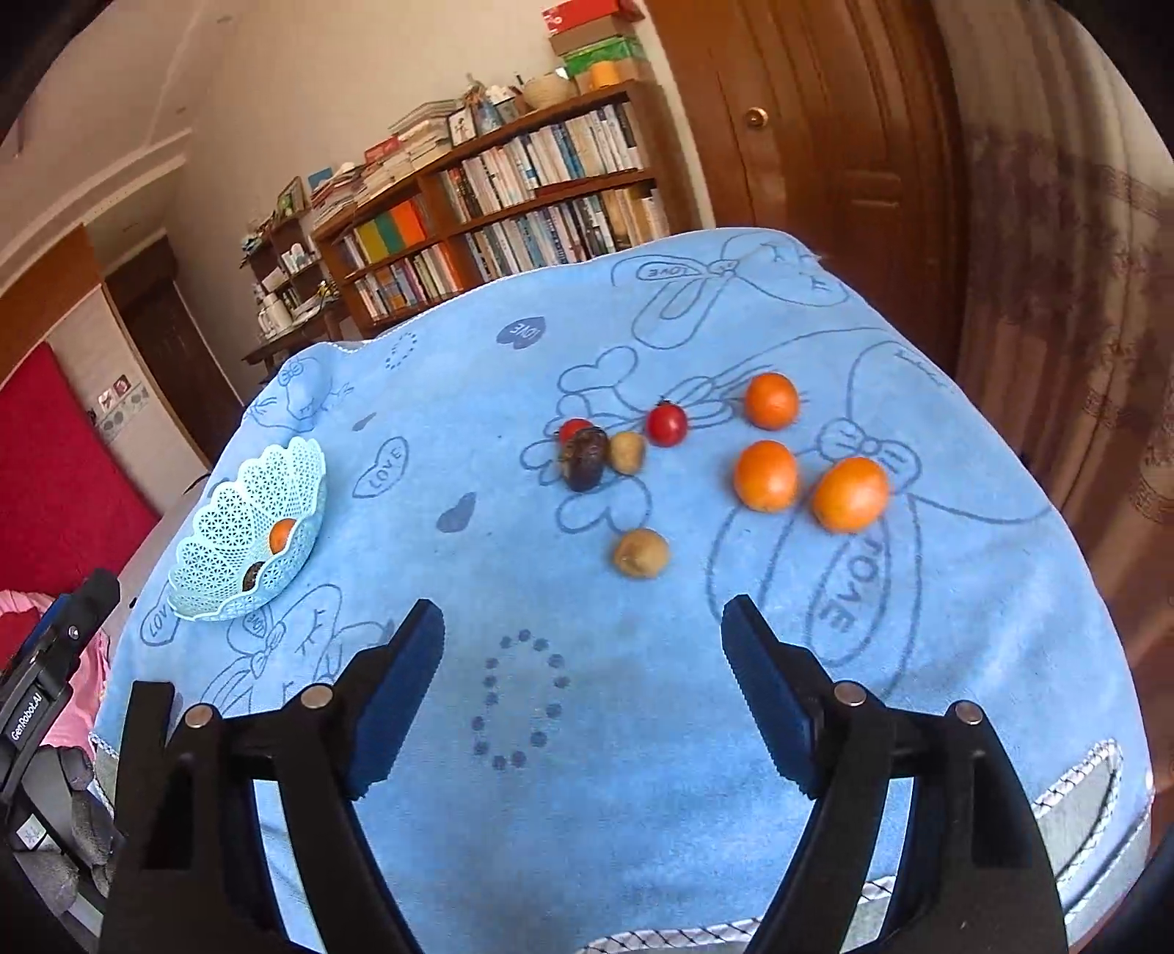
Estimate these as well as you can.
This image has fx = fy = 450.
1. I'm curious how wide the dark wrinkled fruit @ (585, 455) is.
Around 0.030 m.
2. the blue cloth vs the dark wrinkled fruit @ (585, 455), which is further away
The dark wrinkled fruit.
